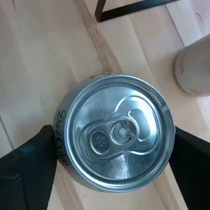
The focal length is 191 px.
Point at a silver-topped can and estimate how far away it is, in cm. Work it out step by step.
Position in the image: (114, 140)
Endpoints: (55, 133), (175, 133)
Apparent size = 175 - 55 = 120 px
Actual size ≈ 5.8 cm
Distance = focal length × actual size / apparent size = 191 × 5.8 / 120 = 9.2 cm
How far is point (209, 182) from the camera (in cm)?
6.9
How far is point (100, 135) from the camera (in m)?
0.09
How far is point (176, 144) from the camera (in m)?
0.09
